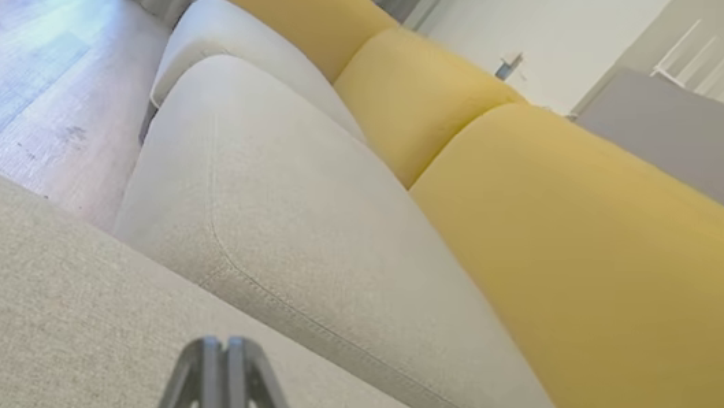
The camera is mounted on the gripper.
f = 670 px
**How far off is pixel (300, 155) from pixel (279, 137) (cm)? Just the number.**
6.1

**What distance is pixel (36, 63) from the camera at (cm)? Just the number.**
169.7

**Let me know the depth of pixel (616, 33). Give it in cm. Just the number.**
208.4

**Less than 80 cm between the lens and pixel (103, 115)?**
no

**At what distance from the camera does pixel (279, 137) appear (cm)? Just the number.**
103.0

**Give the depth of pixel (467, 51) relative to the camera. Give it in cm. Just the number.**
286.3

